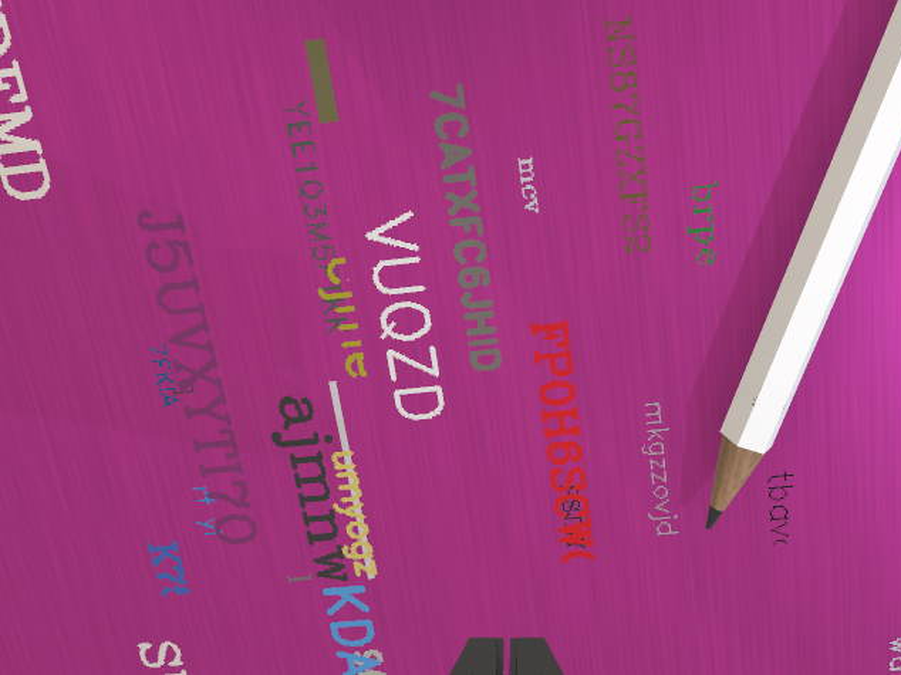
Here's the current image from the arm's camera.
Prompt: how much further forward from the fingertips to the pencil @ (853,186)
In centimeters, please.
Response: roughly 2.9 centimeters

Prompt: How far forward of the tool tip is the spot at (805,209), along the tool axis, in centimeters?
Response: roughly 3.9 centimeters

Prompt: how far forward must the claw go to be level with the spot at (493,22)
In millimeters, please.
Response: roughly 41 millimeters

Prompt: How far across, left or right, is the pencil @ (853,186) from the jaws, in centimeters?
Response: right by 5.4 centimeters

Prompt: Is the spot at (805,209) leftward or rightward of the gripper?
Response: right

